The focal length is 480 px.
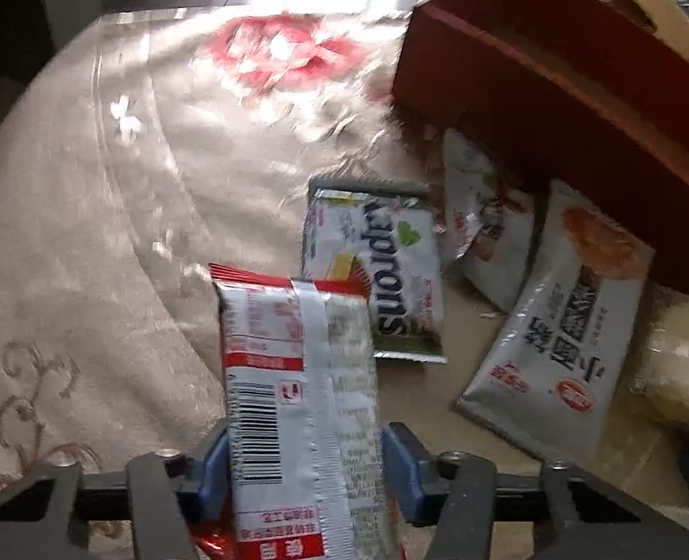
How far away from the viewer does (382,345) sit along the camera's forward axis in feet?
0.59

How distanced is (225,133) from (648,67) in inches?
12.62

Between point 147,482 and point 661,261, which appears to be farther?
point 661,261

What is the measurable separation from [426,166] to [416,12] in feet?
0.27

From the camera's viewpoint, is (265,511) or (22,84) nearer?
(265,511)

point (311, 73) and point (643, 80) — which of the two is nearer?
point (311, 73)

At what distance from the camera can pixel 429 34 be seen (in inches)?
8.53

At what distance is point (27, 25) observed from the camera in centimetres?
37.8

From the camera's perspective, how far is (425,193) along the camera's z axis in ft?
0.71

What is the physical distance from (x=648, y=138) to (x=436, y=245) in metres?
0.25

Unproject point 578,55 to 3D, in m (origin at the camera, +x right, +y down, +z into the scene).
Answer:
(0.191, -0.184, 0.322)

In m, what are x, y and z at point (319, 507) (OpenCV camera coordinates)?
(-0.006, 0.061, 0.119)

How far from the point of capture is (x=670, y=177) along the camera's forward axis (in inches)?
7.52

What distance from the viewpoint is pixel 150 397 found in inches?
6.64

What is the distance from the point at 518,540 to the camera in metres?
0.17

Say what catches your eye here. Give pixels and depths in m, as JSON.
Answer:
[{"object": "beige floral cloth", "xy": [83, 235], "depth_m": 0.194}]

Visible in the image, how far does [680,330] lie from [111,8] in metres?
0.72

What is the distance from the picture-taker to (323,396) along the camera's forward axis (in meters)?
0.13
